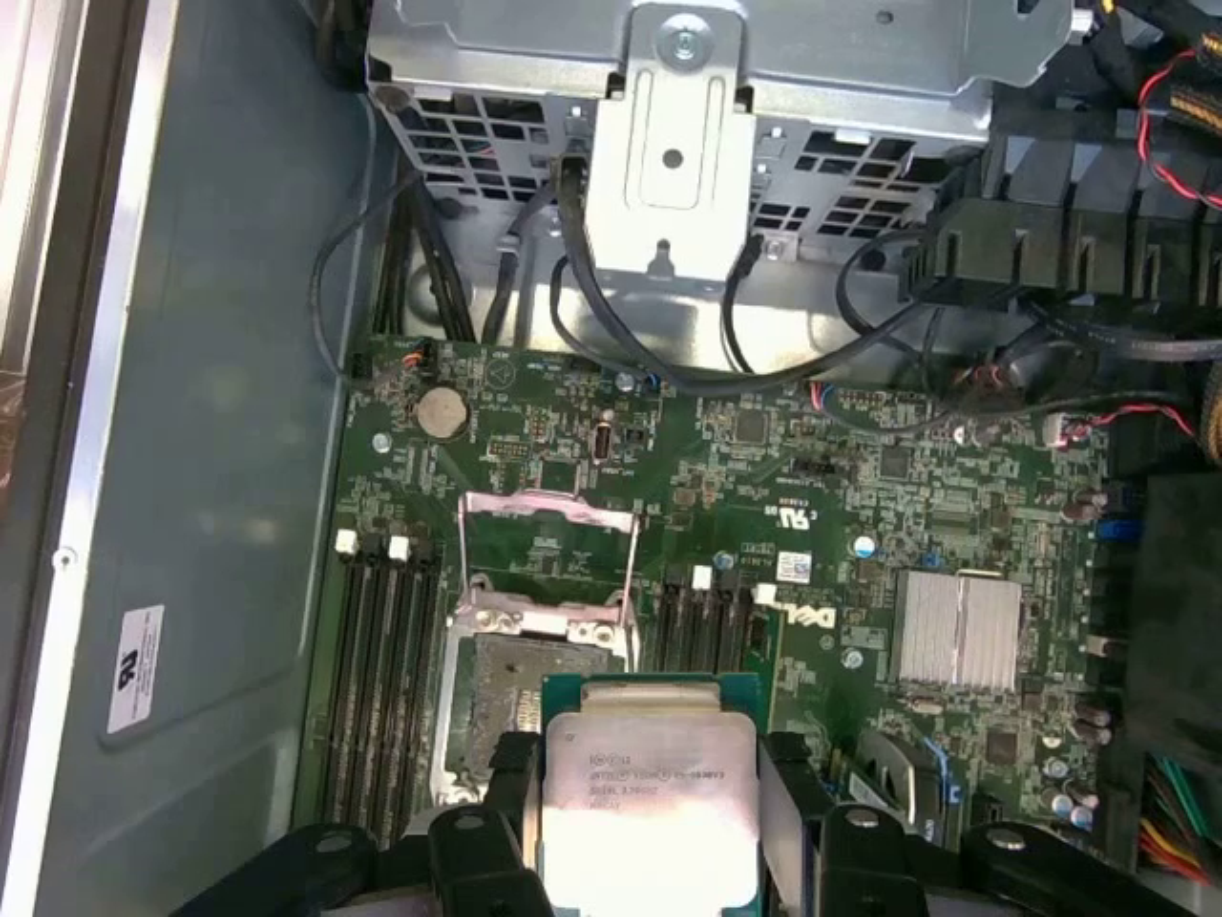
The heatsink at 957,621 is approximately 4.6cm in width.
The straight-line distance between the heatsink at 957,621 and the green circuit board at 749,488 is 9.3cm.
